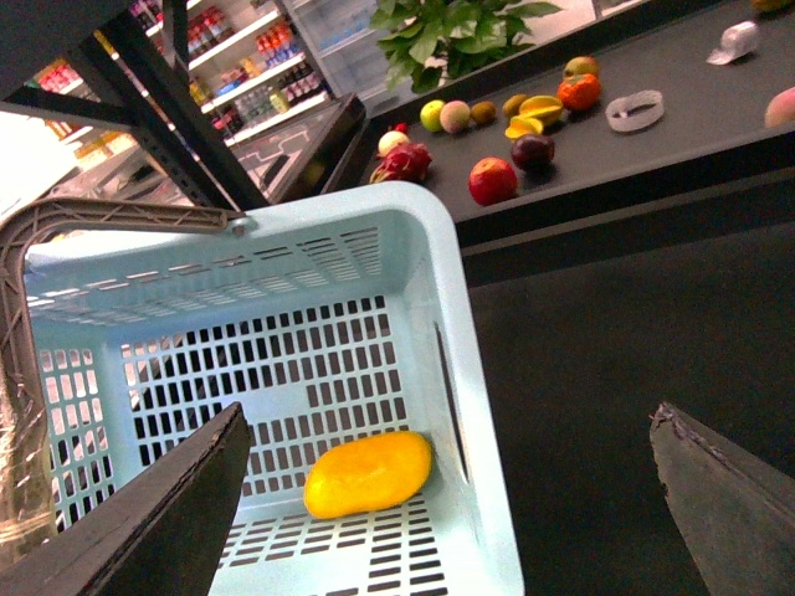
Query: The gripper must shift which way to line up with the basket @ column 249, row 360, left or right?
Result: left
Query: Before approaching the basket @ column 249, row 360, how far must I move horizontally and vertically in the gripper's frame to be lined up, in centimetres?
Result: left 16.0 centimetres and down 22.9 centimetres
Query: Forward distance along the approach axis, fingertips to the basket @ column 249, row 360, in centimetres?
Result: 32.6 centimetres
